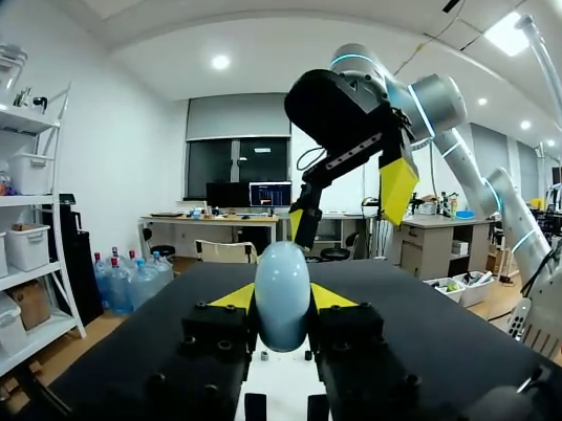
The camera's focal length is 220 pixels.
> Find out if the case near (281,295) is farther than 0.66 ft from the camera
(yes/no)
No.
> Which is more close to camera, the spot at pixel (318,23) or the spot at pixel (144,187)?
The spot at pixel (318,23).
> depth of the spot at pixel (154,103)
8 ft.
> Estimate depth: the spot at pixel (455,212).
6 ft.
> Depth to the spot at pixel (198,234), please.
9 ft.
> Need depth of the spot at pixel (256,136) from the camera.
10 ft.
